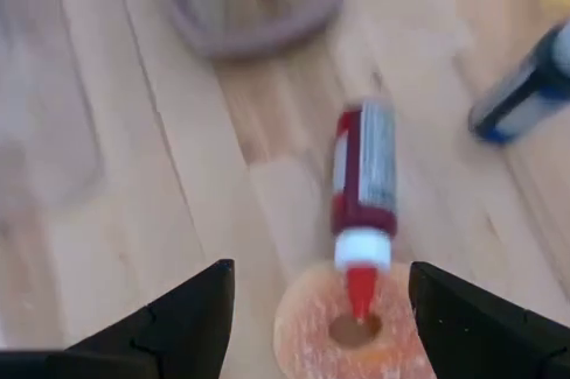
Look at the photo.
(1) If a card slides sideways across the lens and the donut is still visible after the blue-capped bottle @ (550, 70) is hidden, which side did the card come from, left or right?
Solution: right
(2) Dragging a cursor across the photo from the left edge to the right edge, which would it pass first, the donut or the blue-capped bottle @ (550, 70)?
Solution: the donut
(3) Starting a slow upward pan at the bottom of the picture, which would a viewer see before the other: the donut or the blue-capped bottle @ (550, 70)?
Solution: the donut
